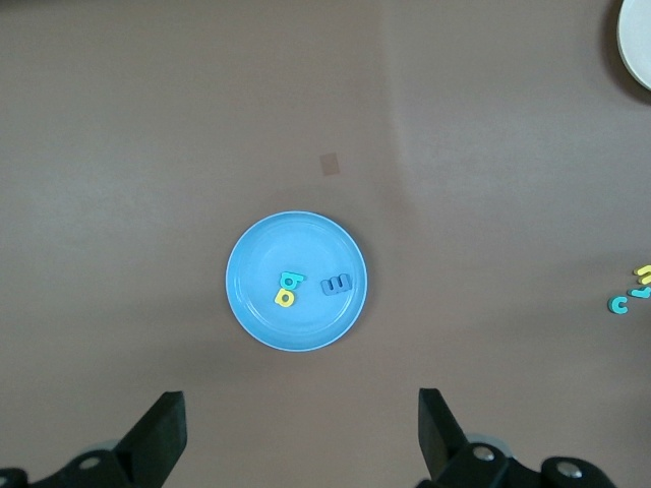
Q: Relative to my fingertips, how far to the side is the blue plate at pixel (249, 305)?
A: 10.4 cm left.
Q: How far ahead of the fingertips, along the gripper's axis, is the blue plate at pixel (249, 305)?
A: 40.0 cm.
